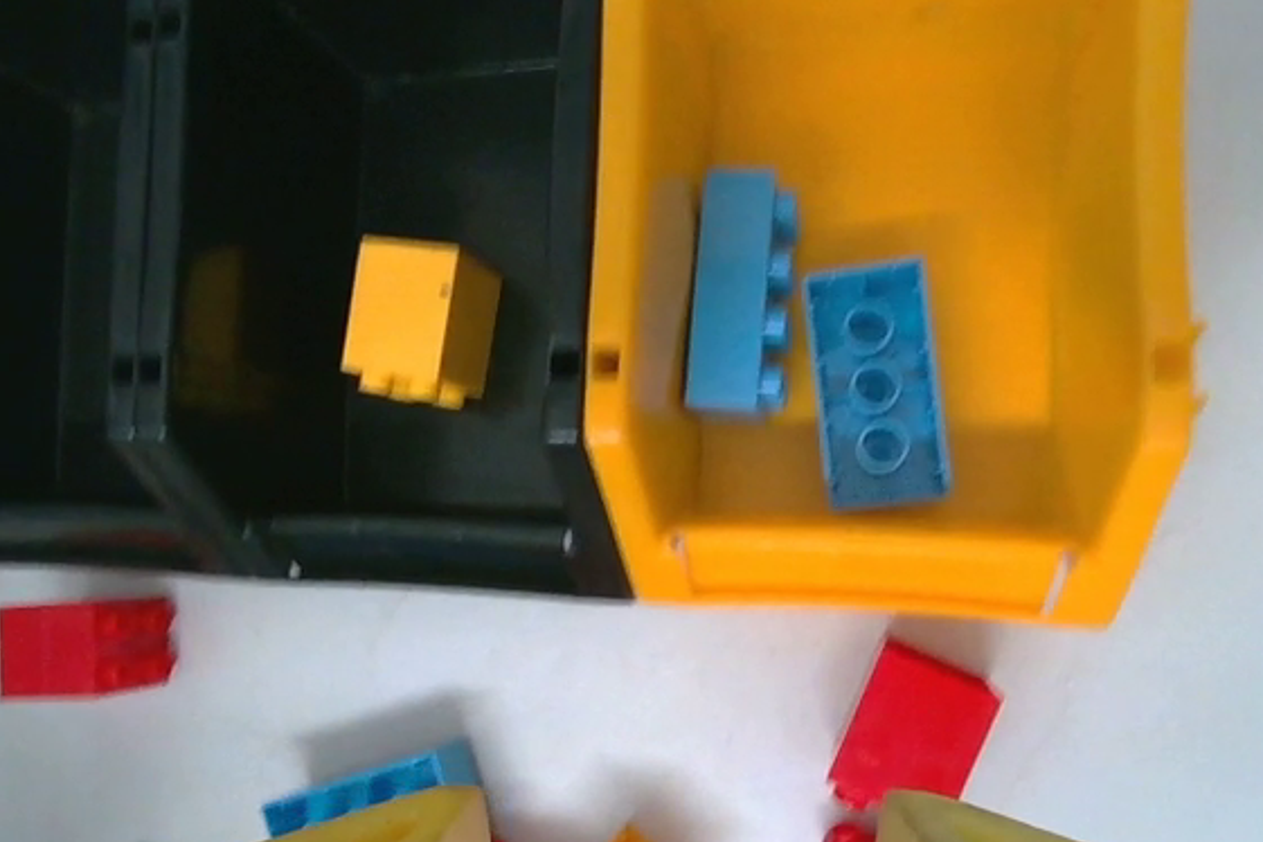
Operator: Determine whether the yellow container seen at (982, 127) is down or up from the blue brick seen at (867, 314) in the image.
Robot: Up
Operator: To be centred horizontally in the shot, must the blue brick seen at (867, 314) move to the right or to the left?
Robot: Left
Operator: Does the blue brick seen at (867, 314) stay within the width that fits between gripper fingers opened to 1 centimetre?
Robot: Nope
